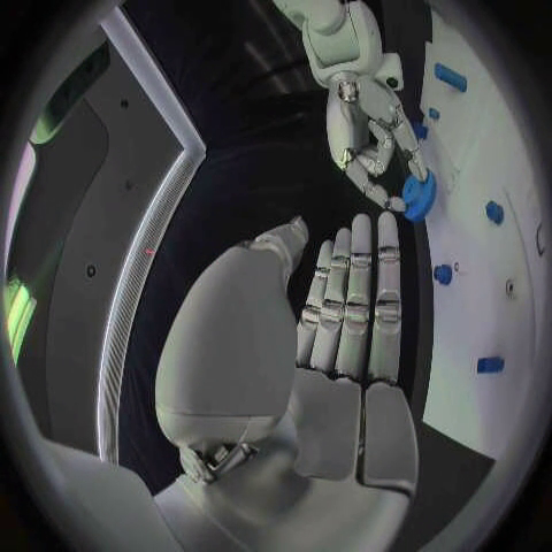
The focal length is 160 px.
Give the depth of the spot at pixel (314,227) relative to the camera. I need it in millimetres. Format: JSON
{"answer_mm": 666}
Is the gap between the camera and the spot at pixel (251,202) smaller than 1000 mm? Format: JSON
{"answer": true}
Can you tell how far the spot at pixel (224,246) is from the camera? I need it in millimetres. Format: JSON
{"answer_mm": 781}
Depth order question: does the spot at pixel (274,212) come after the spot at pixel (192,156) going away from the camera? Format: JSON
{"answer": false}
how far away is the spot at pixel (152,331) from the camera in this shot
I need it in millimetres. Format: JSON
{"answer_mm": 751}
